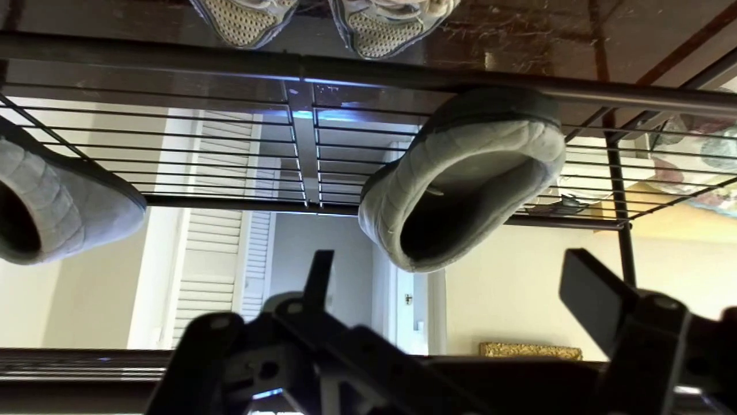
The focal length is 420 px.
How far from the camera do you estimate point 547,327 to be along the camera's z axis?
1275 mm

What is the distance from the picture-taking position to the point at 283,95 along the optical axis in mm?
280

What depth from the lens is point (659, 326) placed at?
0.324 feet

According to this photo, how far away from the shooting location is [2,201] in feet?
1.134

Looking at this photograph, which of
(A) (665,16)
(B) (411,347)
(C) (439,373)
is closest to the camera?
(C) (439,373)

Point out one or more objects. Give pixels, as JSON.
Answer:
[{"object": "wire tier", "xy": [303, 138]}]

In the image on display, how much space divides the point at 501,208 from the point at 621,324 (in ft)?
0.588

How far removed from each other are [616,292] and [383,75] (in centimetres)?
16.4

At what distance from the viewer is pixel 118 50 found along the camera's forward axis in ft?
0.743

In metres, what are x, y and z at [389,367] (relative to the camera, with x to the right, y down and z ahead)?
(0.004, 0.031, 0.084)

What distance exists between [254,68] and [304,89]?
0.035 metres

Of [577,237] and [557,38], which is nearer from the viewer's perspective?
[557,38]

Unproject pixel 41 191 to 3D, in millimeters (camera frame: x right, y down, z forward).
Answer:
(-240, -14, 308)

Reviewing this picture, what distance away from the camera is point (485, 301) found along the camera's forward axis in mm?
1281

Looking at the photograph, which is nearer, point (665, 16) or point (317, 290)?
point (317, 290)

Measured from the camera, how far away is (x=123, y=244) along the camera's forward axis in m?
1.202

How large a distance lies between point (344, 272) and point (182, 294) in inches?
60.45

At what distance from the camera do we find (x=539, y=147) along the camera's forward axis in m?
0.229
